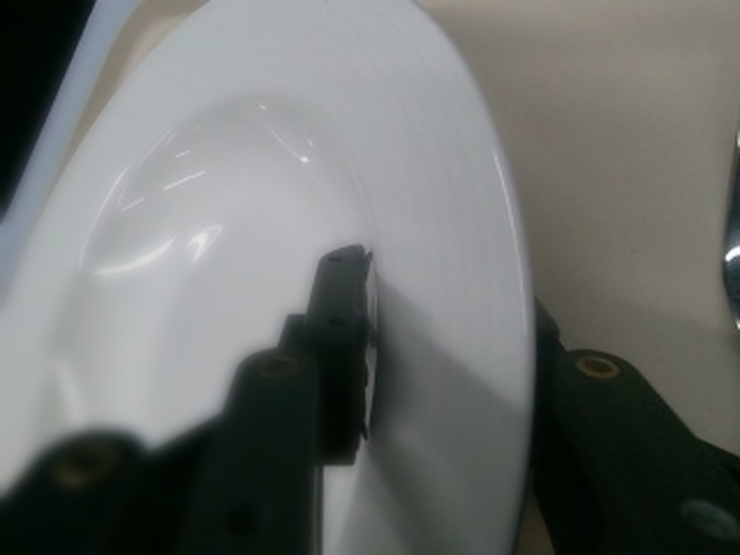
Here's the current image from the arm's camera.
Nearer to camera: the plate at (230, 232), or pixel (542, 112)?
Pixel (542, 112)
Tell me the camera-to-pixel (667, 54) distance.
Roughly 9.9 centimetres
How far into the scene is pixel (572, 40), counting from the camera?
Roughly 11.2 centimetres
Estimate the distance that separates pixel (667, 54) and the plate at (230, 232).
Roughly 12.7 centimetres
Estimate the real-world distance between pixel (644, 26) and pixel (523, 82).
Roughly 2.6 centimetres
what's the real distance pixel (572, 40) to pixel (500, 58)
Roughly 1.7 centimetres
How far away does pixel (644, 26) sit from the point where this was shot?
Roughly 10.3 centimetres
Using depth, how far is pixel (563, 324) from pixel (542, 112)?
Roughly 4.9 centimetres
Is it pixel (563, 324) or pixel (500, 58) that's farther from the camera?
Pixel (500, 58)
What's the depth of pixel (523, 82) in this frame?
Roughly 11.7 centimetres
